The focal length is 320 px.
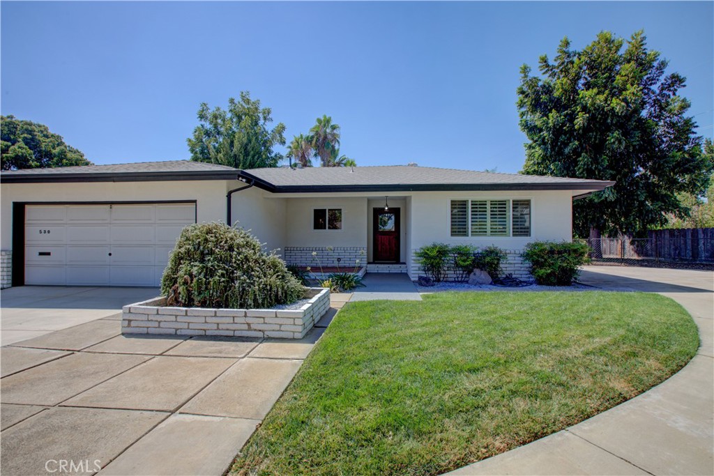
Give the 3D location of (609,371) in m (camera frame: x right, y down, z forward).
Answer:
(2.65, 1.40, 3.34)

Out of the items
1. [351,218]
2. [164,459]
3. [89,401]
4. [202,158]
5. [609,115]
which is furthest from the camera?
[202,158]

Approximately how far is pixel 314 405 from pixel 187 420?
1007 mm

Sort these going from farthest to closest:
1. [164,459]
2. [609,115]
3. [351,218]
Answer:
[609,115] → [351,218] → [164,459]

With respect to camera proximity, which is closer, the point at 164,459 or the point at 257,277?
the point at 164,459

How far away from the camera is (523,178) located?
33.1 ft

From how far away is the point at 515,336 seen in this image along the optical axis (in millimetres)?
4312

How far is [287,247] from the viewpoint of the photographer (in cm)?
1259

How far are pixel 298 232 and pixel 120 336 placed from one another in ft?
27.0

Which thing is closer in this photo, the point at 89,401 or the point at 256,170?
the point at 89,401

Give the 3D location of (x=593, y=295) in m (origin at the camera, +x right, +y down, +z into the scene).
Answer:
(5.27, 1.29, 7.11)

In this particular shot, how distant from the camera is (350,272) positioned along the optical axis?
10.8 meters

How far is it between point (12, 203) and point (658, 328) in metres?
14.7

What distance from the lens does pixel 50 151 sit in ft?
79.2

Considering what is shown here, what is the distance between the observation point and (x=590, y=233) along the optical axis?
1892 cm

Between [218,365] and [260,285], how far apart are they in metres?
1.55

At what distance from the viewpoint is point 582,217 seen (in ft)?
56.0

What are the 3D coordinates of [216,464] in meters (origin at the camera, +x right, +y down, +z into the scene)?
(-0.91, 1.47, 2.06)

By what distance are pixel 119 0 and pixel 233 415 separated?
33.2ft

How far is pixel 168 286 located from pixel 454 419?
4886mm

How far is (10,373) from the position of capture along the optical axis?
11.1ft

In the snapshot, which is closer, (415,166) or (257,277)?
(257,277)

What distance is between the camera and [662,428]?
8.12 feet
